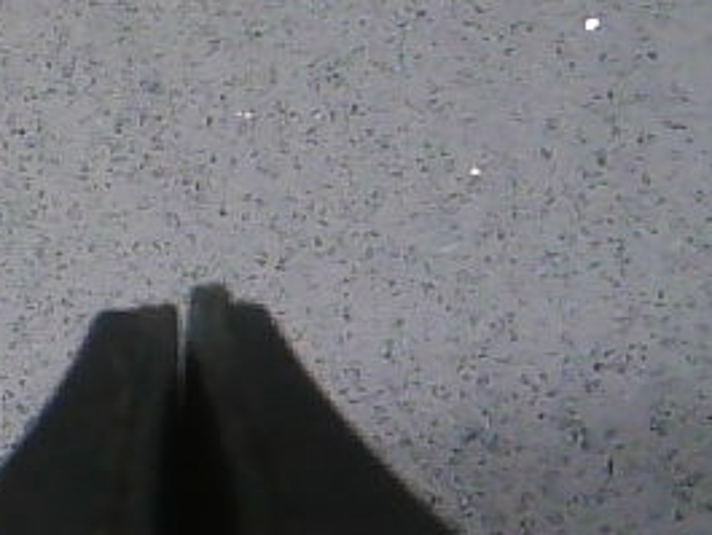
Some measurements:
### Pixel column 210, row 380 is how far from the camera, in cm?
10.8 cm.

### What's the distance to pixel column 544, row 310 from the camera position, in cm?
39.6 cm.

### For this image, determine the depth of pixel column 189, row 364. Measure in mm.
116 mm.

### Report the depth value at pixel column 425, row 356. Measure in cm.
39.5 cm.

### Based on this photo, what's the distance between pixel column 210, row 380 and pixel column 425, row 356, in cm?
29.0 cm.

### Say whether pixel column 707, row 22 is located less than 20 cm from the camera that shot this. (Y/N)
N.

